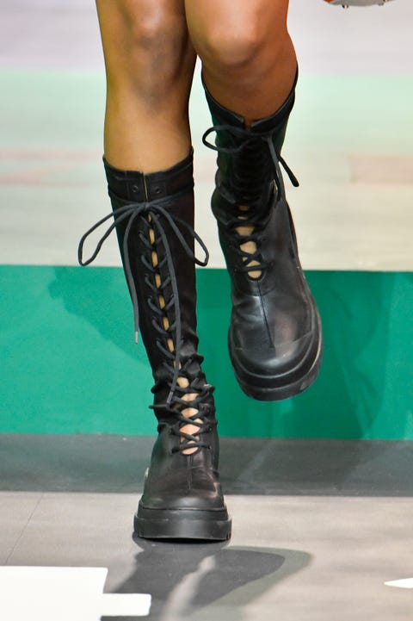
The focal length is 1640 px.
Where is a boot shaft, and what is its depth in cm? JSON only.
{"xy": [159, 267], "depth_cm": 185.8}
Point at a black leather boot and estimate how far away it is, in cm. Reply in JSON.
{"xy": [169, 350], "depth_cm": 187.4}
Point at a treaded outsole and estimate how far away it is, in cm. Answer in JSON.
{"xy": [181, 524], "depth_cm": 181.2}
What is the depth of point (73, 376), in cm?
231.0
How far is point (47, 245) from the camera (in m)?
2.38
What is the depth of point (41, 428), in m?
2.31
